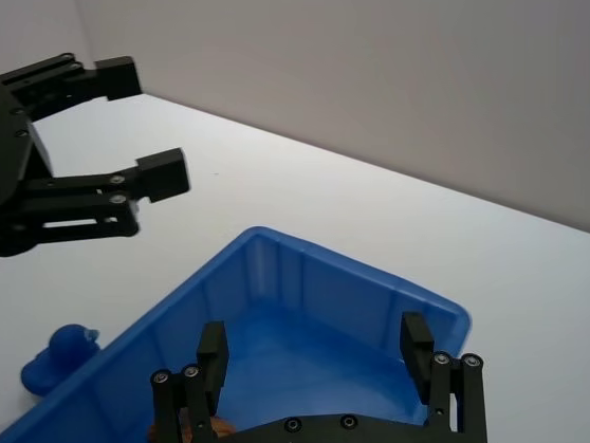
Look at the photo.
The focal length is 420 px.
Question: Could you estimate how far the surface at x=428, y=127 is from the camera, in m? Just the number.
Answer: 0.502

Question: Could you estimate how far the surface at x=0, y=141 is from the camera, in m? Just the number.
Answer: 0.158

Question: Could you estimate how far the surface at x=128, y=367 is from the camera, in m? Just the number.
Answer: 0.253

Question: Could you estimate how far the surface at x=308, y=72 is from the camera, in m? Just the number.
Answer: 0.560

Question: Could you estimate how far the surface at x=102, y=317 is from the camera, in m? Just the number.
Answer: 0.355

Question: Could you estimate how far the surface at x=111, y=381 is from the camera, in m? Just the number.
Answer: 0.244

